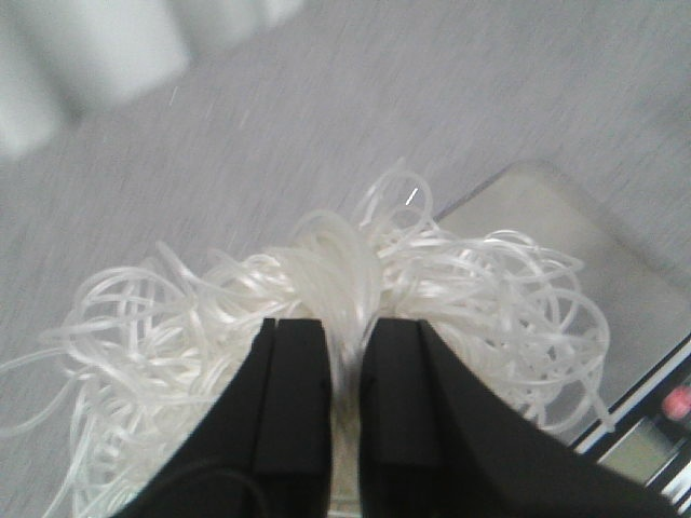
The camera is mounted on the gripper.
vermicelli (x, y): (325, 292)
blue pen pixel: not in the image
